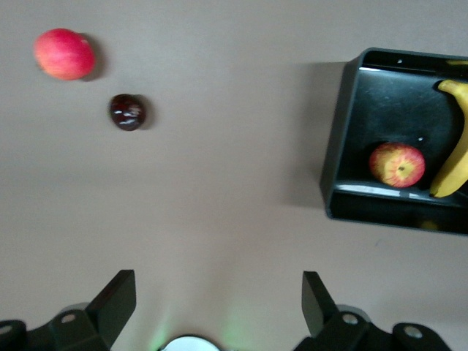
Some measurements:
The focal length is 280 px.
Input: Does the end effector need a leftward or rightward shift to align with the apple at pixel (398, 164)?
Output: Right.
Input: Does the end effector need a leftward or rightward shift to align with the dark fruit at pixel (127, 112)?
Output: Left.
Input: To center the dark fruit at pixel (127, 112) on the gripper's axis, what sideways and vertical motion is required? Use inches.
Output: Left by 6.5 inches; up by 5.6 inches.
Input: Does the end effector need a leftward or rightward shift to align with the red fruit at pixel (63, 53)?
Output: Left.
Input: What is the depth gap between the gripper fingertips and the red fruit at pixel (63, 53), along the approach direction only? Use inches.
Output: 10.8 inches.
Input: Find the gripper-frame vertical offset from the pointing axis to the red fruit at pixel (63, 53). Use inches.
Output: Up by 8.9 inches.
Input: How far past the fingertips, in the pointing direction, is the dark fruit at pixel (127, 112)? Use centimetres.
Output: 30.3 centimetres.
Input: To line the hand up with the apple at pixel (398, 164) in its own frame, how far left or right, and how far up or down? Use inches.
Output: Right by 10.1 inches; up by 2.4 inches.
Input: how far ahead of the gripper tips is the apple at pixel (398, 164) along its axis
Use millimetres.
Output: 270 millimetres.
